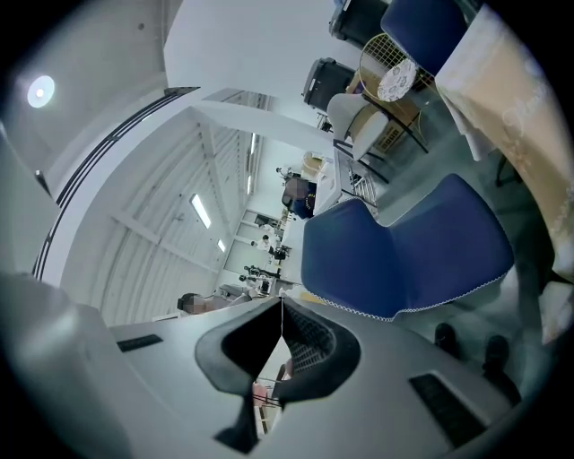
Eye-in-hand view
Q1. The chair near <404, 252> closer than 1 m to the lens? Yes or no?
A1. yes

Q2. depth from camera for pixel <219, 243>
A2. 4.27 m

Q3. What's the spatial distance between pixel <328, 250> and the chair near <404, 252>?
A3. 0.32 m

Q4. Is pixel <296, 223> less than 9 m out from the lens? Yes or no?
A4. yes

